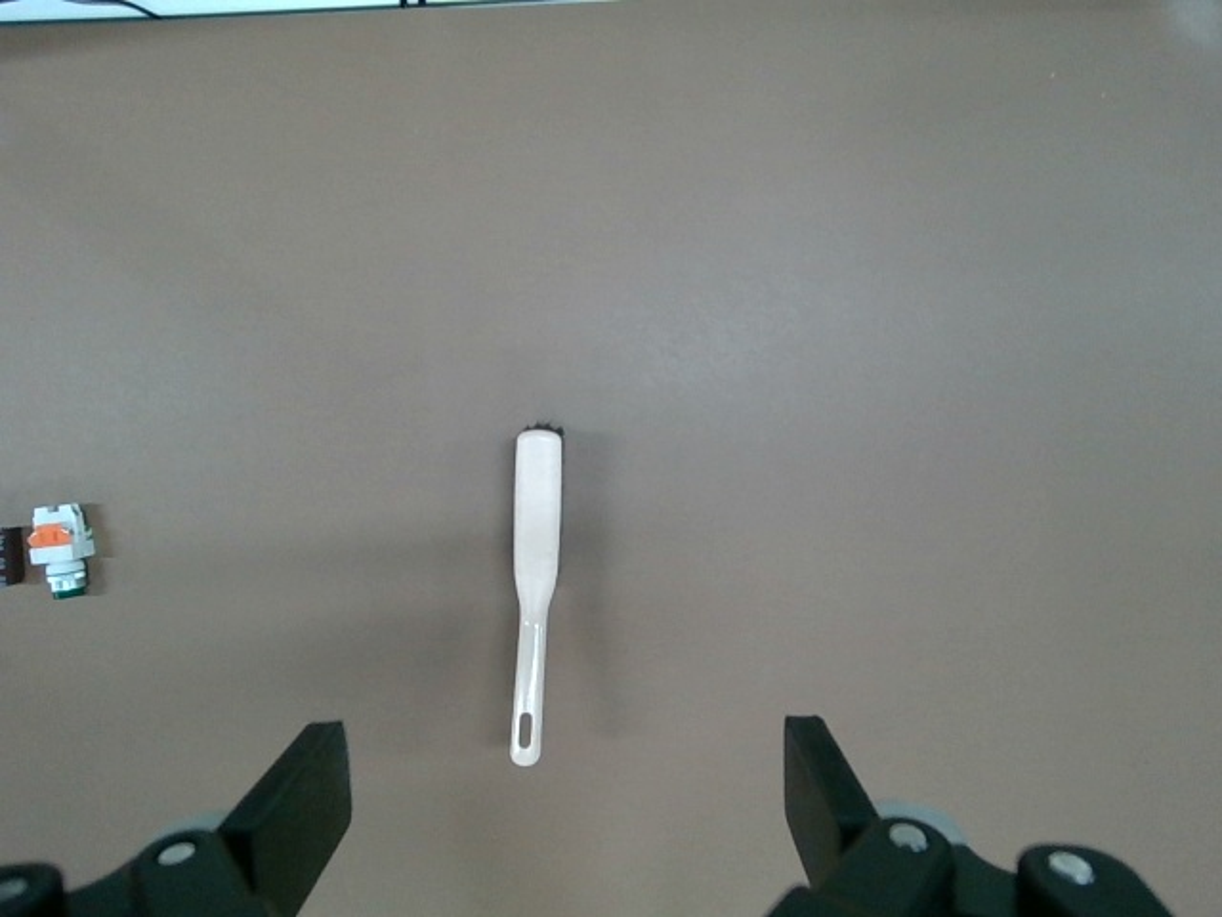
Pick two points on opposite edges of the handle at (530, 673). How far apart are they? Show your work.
Actual size ≈ 11.4 cm
Endpoints: (524, 765), (534, 624)
Apparent size = √((534 − 524)² + (765 − 624)²) = 141 px
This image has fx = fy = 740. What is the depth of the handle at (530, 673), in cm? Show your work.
Depth = focal length × actual size / apparent size = 740 × 11.4 / 141 = 59.8 cm
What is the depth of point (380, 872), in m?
0.69
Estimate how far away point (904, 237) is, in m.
0.66
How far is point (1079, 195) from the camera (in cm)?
65.3
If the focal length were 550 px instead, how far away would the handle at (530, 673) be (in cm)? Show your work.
Depth = focal length × actual size / apparent size = 550 × 11.4 / 141 = 44.5 cm
